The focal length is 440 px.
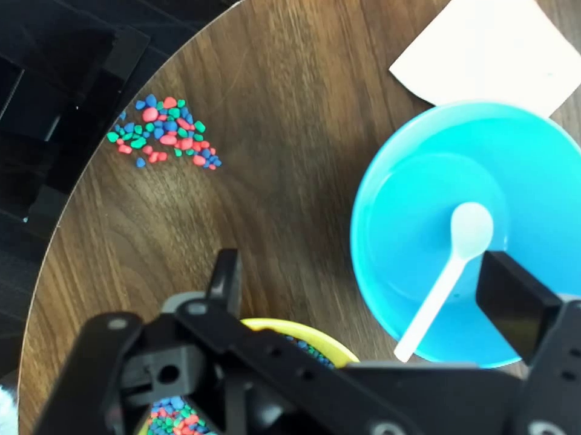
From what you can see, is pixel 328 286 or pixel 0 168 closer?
pixel 328 286

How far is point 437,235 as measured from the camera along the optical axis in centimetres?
35.2

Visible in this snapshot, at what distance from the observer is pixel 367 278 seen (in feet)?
1.00

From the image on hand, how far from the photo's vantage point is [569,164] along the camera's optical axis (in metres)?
0.30

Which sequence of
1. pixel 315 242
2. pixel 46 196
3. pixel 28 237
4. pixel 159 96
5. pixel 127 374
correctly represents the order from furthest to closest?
pixel 28 237 > pixel 46 196 > pixel 315 242 > pixel 159 96 > pixel 127 374

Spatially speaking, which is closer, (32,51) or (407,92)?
(407,92)

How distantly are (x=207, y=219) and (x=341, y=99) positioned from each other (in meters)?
0.14

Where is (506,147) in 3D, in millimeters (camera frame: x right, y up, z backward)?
(155, 51, -325)

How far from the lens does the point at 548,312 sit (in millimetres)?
125

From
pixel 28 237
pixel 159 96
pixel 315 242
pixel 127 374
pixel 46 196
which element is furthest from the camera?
pixel 28 237

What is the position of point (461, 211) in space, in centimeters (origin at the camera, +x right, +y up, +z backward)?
(13.1, 0.5, -34.6)

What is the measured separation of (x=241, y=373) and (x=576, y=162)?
29.8 centimetres

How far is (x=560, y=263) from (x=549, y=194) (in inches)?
1.95

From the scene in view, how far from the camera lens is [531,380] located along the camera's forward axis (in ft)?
0.27

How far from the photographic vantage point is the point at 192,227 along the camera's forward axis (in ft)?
1.07

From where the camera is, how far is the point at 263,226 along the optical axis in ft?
1.10

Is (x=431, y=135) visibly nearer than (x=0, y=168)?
Yes

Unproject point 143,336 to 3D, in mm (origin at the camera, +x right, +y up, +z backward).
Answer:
(-36, -29, -108)

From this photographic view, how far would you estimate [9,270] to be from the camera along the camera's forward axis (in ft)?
4.29

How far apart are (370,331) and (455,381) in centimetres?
26.7

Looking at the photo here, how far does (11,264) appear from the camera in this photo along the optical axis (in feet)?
4.29

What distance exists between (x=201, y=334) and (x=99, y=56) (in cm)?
135.8

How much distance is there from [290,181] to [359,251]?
0.269ft
